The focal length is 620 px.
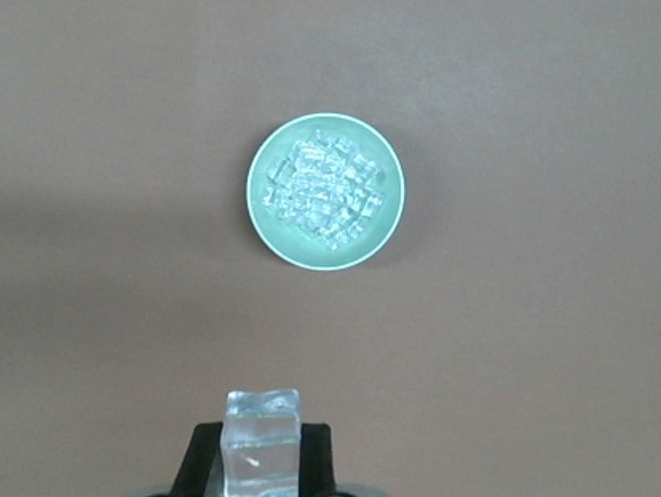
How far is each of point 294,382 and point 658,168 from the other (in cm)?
40.3

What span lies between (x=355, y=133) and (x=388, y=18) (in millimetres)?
112

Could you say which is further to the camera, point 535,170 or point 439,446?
point 439,446

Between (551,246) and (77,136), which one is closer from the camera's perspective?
(77,136)

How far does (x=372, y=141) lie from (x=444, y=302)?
0.578ft

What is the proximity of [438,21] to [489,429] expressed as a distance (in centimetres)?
39.8

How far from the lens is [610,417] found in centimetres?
63.7

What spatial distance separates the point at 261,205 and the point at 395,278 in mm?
149

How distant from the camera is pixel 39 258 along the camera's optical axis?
0.572 meters

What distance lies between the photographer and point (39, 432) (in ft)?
1.982

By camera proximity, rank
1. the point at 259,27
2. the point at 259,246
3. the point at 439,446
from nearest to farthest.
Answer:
the point at 259,27, the point at 259,246, the point at 439,446

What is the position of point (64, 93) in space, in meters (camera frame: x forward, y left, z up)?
(0.546, 0.242, 0.141)

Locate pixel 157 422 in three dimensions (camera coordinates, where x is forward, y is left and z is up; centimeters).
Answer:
(60.9, 17.2, -17.3)

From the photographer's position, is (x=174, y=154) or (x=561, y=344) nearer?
(x=174, y=154)

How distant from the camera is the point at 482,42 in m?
0.562

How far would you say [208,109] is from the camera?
0.557 meters

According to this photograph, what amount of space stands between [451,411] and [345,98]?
324mm

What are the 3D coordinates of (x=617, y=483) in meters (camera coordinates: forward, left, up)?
(0.651, -0.294, -0.241)

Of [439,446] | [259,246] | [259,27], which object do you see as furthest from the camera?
[439,446]

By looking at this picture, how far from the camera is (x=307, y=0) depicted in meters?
0.545

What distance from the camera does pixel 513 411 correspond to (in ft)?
2.064

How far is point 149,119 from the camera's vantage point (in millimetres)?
555

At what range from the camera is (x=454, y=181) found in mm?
583
